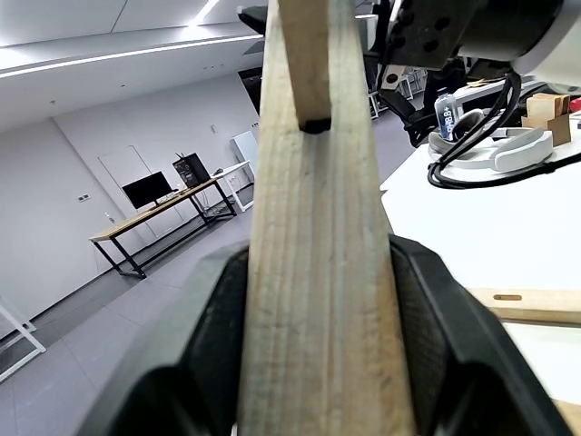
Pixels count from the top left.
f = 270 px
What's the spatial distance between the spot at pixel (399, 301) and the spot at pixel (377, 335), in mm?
11mm

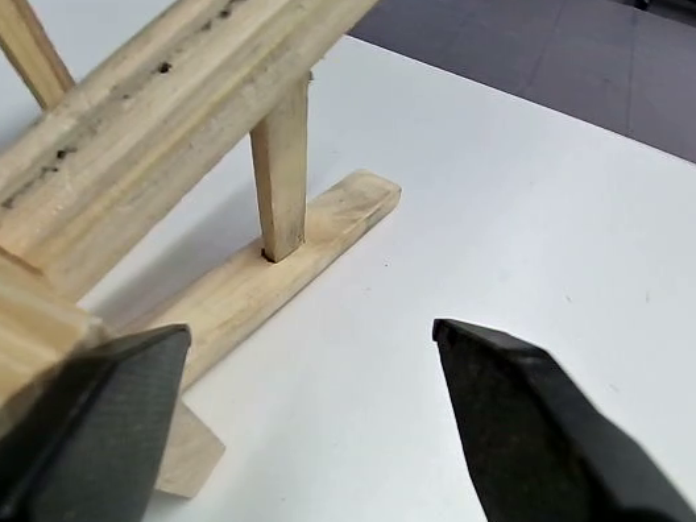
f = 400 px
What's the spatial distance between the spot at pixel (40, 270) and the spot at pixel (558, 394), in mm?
119mm

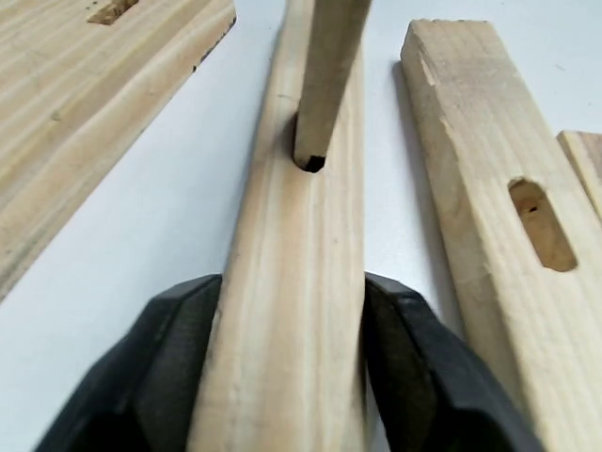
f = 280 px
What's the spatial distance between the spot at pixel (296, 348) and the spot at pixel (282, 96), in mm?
94mm

